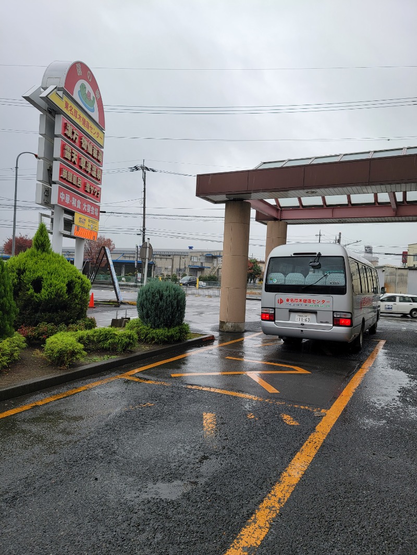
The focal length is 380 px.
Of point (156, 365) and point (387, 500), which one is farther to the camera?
point (156, 365)

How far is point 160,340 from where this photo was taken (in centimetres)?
855

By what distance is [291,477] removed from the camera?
3195mm

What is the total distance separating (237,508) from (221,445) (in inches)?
40.9

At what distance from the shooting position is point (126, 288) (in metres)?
44.4

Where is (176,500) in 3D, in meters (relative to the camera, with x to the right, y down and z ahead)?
(-0.24, 1.67, 2.82)

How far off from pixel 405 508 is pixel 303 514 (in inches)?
31.2

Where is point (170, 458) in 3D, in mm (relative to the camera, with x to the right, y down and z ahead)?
(-348, 1666, 3467)

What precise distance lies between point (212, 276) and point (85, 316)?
62.1m

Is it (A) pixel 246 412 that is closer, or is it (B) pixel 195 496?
(B) pixel 195 496

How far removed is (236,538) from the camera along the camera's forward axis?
7.95 feet

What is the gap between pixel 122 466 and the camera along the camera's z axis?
3295 mm

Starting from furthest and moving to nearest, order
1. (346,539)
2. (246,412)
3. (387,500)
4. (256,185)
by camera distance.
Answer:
(256,185) > (246,412) > (387,500) > (346,539)

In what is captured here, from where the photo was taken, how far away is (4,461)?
3.34 meters

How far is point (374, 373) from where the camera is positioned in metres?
7.36

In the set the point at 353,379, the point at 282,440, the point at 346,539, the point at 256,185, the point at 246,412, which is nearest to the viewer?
the point at 346,539

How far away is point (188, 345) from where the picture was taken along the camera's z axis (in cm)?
911

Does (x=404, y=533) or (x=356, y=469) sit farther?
(x=356, y=469)

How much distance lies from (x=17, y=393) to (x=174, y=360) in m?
3.23

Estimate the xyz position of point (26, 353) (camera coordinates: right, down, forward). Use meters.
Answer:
(-3.28, 1.38, 6.80)

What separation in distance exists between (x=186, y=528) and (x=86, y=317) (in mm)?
6807

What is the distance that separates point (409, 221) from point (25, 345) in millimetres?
13990

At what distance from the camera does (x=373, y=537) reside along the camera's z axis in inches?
97.3
